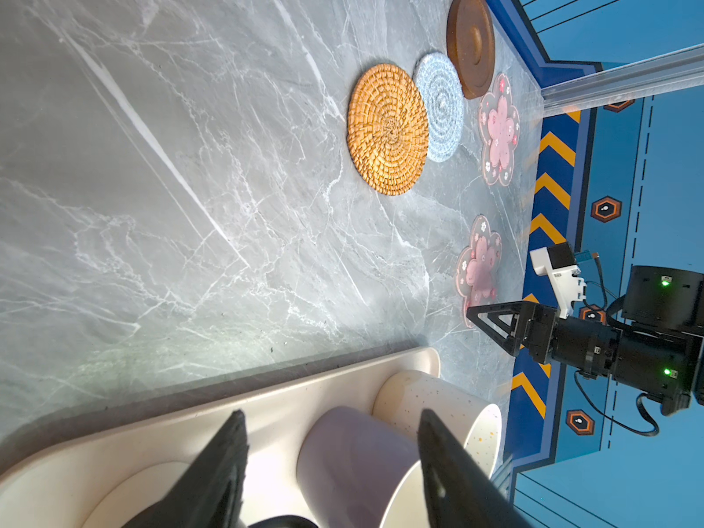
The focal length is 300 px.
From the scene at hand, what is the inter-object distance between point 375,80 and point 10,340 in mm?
281

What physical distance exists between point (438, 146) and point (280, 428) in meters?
0.31

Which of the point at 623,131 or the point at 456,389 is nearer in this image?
the point at 456,389

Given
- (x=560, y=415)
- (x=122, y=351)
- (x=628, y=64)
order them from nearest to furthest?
1. (x=122, y=351)
2. (x=628, y=64)
3. (x=560, y=415)

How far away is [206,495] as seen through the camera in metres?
0.06

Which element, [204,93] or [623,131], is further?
[623,131]

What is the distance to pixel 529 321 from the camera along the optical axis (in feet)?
1.25

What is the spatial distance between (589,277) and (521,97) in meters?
0.35

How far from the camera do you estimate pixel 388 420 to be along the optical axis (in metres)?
0.29

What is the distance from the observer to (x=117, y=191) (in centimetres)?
14.2

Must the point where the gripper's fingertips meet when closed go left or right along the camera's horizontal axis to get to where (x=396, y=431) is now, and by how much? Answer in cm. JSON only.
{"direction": "right", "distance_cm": 4.2}

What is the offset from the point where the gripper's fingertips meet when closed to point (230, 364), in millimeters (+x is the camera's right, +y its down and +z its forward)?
(-75, 14, 100)

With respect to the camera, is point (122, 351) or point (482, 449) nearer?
point (122, 351)

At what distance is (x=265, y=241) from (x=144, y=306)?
0.08 meters

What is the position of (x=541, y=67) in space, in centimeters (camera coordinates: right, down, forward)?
(35.6, -34.8, 57.9)

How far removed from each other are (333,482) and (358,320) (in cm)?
12.0

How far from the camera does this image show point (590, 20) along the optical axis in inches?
18.40

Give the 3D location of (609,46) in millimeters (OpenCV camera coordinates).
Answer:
(428, -340, 518)

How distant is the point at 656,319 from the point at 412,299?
25.1 centimetres

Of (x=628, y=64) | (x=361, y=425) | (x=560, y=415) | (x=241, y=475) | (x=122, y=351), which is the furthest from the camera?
(x=560, y=415)

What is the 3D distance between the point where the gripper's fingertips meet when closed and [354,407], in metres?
0.21

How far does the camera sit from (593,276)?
0.61m

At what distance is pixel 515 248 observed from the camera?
571 millimetres

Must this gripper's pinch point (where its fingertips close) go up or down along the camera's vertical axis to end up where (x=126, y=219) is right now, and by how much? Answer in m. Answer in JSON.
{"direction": "up", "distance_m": 0.071}

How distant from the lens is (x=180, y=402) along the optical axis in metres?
0.17

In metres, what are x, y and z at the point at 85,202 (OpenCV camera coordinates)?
(-0.128, -0.028, 0.133)

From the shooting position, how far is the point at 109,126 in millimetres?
137
